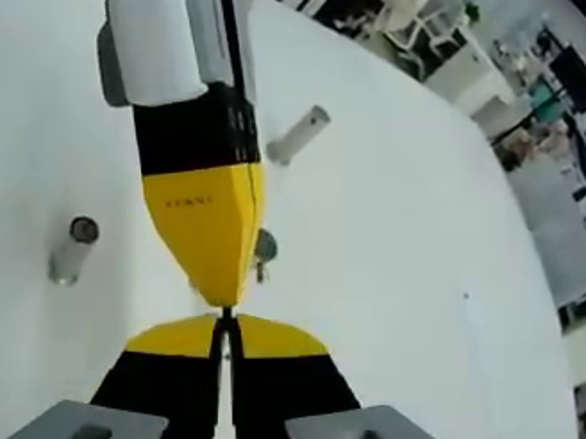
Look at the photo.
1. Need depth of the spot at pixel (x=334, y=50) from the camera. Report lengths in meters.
0.570 meters.
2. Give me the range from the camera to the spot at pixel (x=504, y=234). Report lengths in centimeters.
71.5 centimeters.
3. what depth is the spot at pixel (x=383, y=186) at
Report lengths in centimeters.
44.9 centimeters.
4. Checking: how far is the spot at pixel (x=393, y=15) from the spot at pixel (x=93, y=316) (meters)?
2.380 meters.
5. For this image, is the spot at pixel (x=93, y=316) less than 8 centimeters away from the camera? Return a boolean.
False
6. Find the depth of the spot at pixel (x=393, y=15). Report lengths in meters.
2.040 meters.
